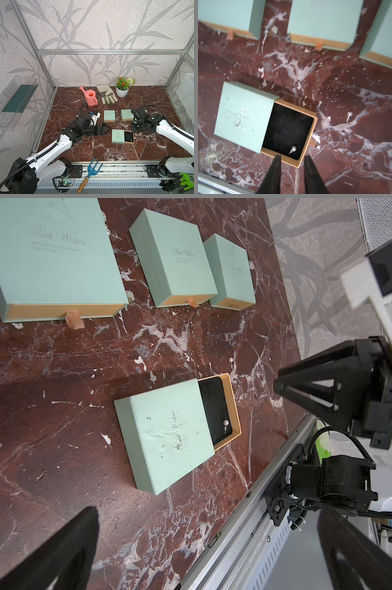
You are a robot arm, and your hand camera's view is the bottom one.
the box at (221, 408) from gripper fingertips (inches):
9.1
